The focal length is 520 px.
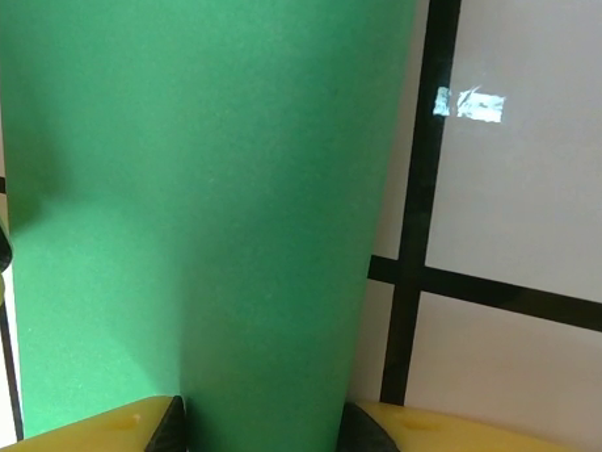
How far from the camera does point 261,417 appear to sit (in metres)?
0.08

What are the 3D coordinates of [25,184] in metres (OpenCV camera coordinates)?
(-0.058, -0.009, 0.105)

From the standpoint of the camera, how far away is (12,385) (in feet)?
0.44

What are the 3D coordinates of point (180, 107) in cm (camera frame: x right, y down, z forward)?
(-1.9, -1.8, 7.9)

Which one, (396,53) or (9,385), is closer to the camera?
(396,53)

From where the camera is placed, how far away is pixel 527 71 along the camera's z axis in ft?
0.21

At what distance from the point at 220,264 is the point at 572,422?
0.182ft

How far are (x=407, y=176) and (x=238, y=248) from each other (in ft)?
0.09

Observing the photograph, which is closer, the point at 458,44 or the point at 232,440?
the point at 458,44

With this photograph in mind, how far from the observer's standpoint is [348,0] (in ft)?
0.21

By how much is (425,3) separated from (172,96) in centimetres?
3.9

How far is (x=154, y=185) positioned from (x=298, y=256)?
30mm

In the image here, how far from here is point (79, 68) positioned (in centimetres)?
8.9

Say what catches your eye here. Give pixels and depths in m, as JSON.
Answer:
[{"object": "paper", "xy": [196, 171], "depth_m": 0.081}]

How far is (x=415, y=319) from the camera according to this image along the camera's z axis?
0.08 m

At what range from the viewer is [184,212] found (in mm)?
84

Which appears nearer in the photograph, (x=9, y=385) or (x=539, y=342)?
(x=539, y=342)

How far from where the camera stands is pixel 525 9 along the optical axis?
0.06 m
